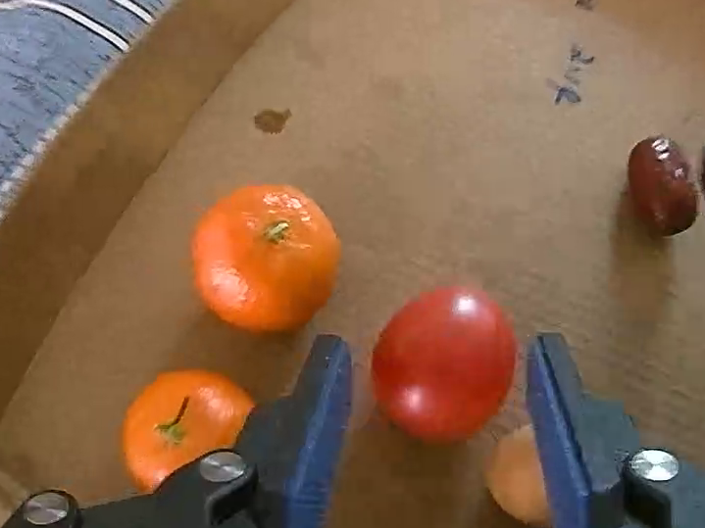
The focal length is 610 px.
**Question:** Passing an item from the spot of the tomato at pixel x=442, y=364 to the spot of the brown round fruit at pixel x=660, y=178, which image direction does it move: left or right?
**Answer:** right

**Question:** Which direction, left or right in the image, do you nudge the tomato at pixel x=442, y=364 to move it farther from the brown round fruit at pixel x=660, y=178?
**Answer:** left

**Question:** Rotating the picture 90 degrees counterclockwise, which would sit farther left, the brown round fruit at pixel x=660, y=178 or the tomato at pixel x=442, y=364?
**Answer:** the brown round fruit

